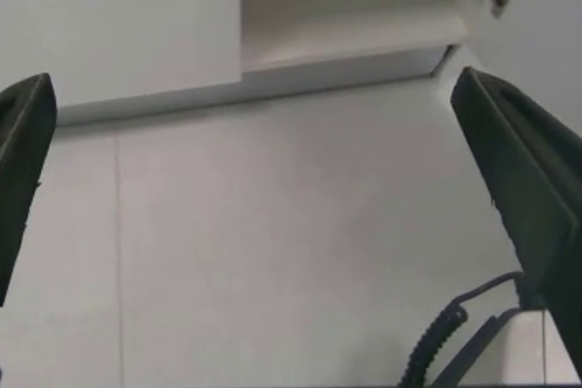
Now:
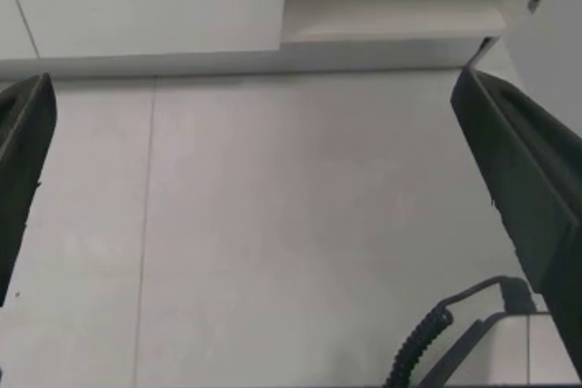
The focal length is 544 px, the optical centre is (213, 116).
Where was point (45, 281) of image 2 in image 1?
[17, 360]
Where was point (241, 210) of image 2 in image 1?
[219, 255]
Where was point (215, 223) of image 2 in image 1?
[193, 273]
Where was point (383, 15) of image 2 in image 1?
[343, 33]
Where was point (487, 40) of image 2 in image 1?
[450, 48]
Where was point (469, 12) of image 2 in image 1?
[429, 21]
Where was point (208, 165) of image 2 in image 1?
[180, 210]
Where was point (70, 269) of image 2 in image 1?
[43, 344]
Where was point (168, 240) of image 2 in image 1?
[146, 297]
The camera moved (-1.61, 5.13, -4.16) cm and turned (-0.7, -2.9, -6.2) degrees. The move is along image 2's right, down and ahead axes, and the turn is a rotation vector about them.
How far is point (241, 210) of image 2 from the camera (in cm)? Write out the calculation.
Same point in image 1: (219, 255)
Lens distortion: small
Corrected for the turn = (219, 255) rotated by (0.7, 2.9, 6.2) degrees = (232, 249)
Parallax in y = 249 − 210 = 39 px
Pixels from centre = 249 − 116 = 133 px
Depth = (focal length × move down − pixels from centre × move ahead) / parallax = (544 × 5.13 − 133 × (-4.16)) / 39 = (2790.72 − (-553.28)) / 39 = 3344 / 39 = 85.7 cm
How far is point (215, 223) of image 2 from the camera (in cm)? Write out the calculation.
Same point in image 1: (193, 273)
Lens distortion: small
Corrected for the turn = (193, 273) rotated by (0.7, 2.9, 6.2) degrees = (204, 264)
Parallax in y = 264 − 223 = 41 px
Pixels from centre = 264 − 116 = 148 px
Depth = (focal length × move down − pixels from centre × move ahead) / parallax = (544 × 5.13 − 148 × (-4.16)) / 41 = (2790.72 − (-615.68)) / 41 = 3406.4 / 41 = 83.1 cm
